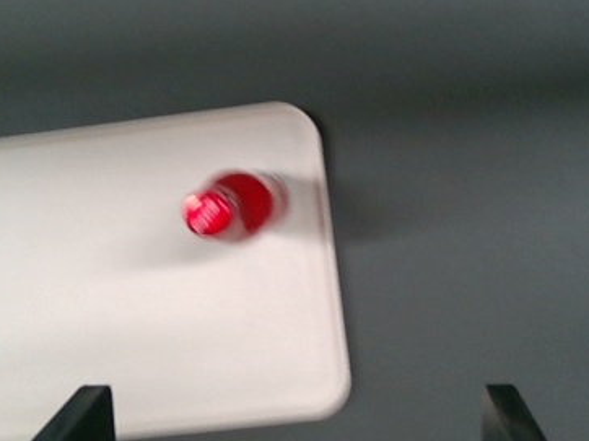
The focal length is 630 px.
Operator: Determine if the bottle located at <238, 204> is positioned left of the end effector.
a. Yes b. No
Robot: a
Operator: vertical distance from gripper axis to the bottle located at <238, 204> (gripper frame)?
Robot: Up: 10 millimeters
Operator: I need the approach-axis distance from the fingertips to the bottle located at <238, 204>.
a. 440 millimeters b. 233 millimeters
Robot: b
